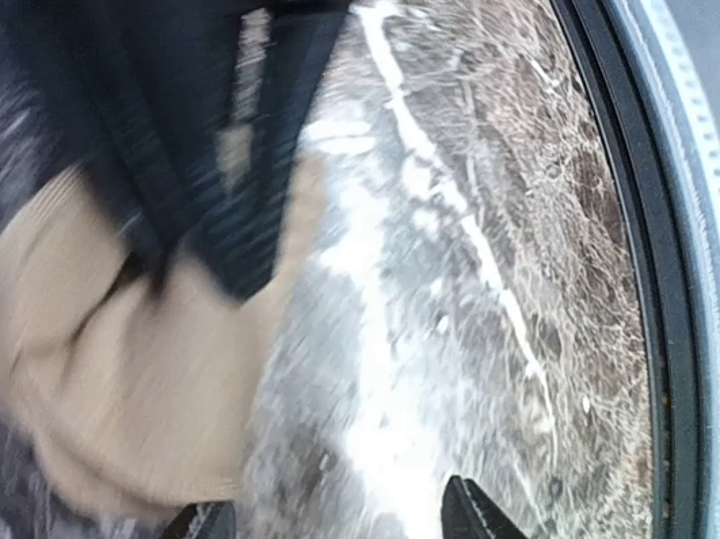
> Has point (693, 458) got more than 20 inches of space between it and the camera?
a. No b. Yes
a. No
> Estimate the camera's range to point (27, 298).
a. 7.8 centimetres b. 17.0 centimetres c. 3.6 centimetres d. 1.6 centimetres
a. 7.8 centimetres
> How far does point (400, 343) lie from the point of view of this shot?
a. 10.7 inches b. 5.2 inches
b. 5.2 inches
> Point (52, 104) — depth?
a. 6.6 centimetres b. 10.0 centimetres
a. 6.6 centimetres
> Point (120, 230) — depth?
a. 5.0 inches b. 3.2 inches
b. 3.2 inches
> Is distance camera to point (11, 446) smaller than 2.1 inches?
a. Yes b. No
b. No
